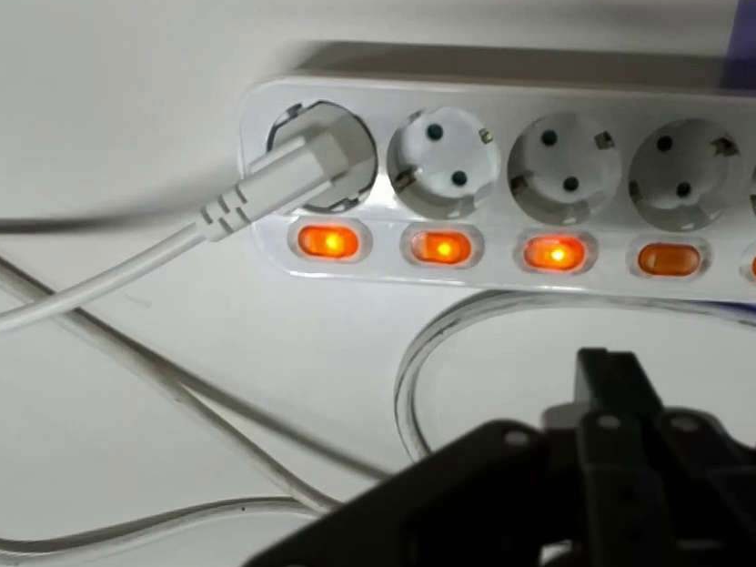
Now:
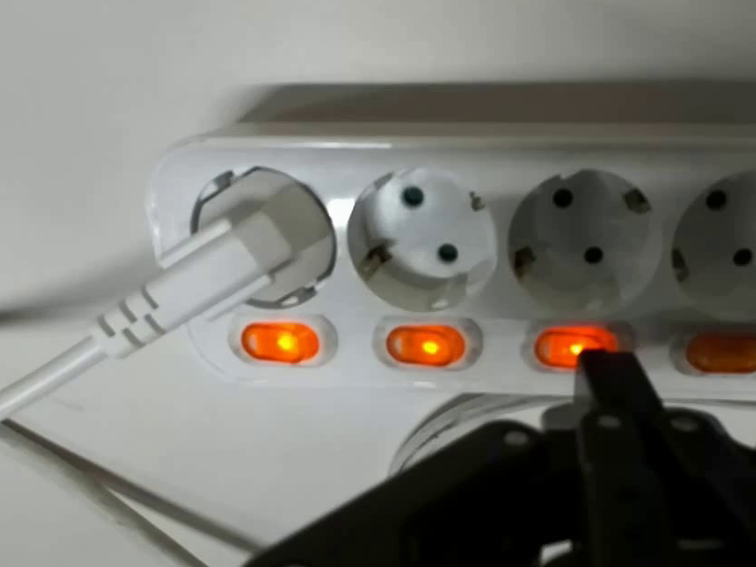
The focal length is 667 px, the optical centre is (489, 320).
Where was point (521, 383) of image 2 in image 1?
[512, 280]
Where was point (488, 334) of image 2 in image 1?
[488, 240]
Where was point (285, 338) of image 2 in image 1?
[332, 238]
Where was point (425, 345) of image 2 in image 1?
[440, 247]
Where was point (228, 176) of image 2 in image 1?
[297, 107]
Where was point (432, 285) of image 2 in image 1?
[446, 203]
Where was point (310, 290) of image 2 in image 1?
[354, 201]
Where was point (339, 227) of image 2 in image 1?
[381, 150]
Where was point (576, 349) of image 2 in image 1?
[555, 253]
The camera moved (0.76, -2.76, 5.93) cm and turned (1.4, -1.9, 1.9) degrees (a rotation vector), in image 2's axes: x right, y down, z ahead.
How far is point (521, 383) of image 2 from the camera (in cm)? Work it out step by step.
Match in image 1: (512, 280)
Lens distortion: small
With the camera's turn undone = (512, 280) rotated by (-1.4, 1.9, -1.9) degrees = (533, 295)
Disparity in y = 295 - 383 = -88 px
Pixels from centre = 295 - 320 = -25 px
Depth = (focal length * move down - pixels from centre * move ahead) / disparity = (667 * (-2.76) - (-25) * 5.93) / (-88) = (-1840.92 - (-148.25)) / (-88) = -1692.67 / (-88) = 19.2 cm
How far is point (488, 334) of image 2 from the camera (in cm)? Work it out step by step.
Match in image 1: (488, 240)
Lens distortion: small
With the camera's turn undone = (488, 240) rotated by (-1.4, 1.9, -1.9) degrees = (508, 256)
Disparity in y = 256 - 334 = -78 px
Pixels from centre = 256 - 320 = -64 px
Depth = (focal length * move down - pixels from centre * move ahead) / disparity = (667 * (-2.76) - (-64) * 5.93) / (-78) = (-1840.92 - (-379.52)) / (-78) = -1461.4 / (-78) = 18.7 cm
